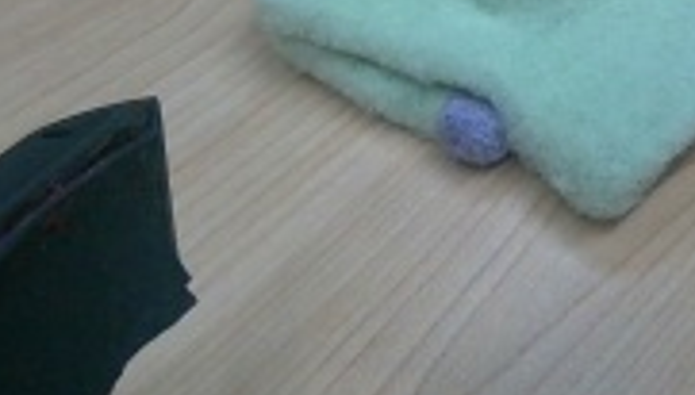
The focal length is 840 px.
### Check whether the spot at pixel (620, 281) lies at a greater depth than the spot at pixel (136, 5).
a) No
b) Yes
a)

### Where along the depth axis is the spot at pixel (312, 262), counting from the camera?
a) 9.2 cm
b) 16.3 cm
b)

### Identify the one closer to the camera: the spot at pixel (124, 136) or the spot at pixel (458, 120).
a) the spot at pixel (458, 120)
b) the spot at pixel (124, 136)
b)

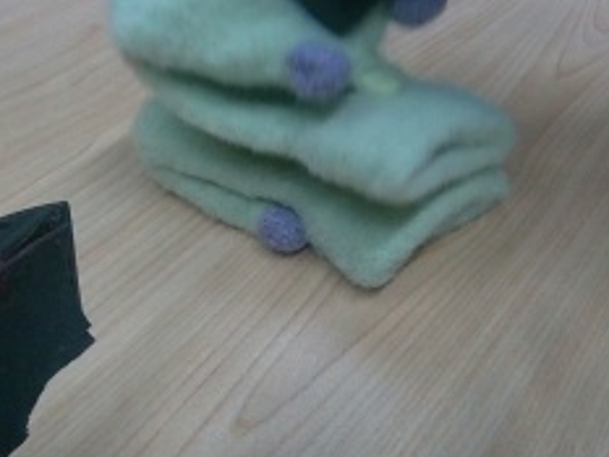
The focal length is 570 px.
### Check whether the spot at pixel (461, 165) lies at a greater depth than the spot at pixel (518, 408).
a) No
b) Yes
b)

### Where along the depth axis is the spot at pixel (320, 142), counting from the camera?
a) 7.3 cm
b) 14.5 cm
b)

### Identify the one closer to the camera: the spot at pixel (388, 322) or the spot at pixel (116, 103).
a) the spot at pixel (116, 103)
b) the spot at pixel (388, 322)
b)

